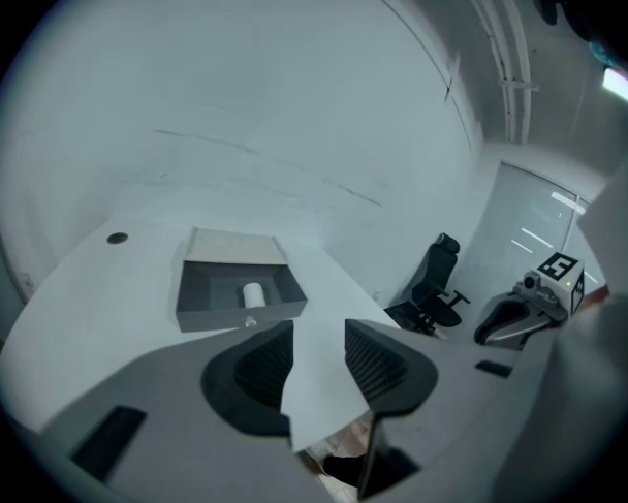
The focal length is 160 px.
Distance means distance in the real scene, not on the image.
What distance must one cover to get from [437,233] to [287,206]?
1494mm

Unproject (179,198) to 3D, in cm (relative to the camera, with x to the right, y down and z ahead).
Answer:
(-40.0, -15.2, 36.4)

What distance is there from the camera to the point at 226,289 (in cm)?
27.1

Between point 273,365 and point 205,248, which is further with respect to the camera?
point 205,248

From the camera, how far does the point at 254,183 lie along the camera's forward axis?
1.498 feet

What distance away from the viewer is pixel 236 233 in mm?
354

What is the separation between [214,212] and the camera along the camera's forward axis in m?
0.439

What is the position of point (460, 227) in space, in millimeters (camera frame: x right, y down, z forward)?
(1763, -274, 1444)

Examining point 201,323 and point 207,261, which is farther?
point 207,261

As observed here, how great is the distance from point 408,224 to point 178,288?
1172mm

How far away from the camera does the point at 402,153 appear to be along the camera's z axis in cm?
63.3

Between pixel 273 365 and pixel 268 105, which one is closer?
pixel 273 365

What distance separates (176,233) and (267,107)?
45.0 cm

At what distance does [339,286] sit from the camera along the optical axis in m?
0.451

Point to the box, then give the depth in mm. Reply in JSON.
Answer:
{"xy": [241, 291], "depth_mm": 286}

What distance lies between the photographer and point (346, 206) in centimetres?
65.9

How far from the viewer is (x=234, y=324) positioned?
0.678ft

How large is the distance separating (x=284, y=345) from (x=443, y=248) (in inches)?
74.54
